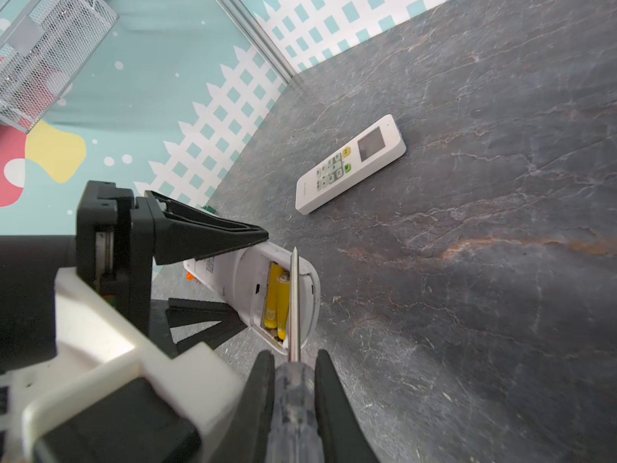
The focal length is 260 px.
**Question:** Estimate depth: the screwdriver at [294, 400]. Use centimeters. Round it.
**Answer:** 7

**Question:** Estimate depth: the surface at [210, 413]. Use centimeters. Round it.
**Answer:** 7

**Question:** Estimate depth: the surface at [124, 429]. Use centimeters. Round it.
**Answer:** 6

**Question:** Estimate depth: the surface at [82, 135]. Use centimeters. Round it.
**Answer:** 55

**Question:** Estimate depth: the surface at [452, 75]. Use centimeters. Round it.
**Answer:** 26

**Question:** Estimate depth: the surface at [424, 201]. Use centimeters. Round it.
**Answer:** 21

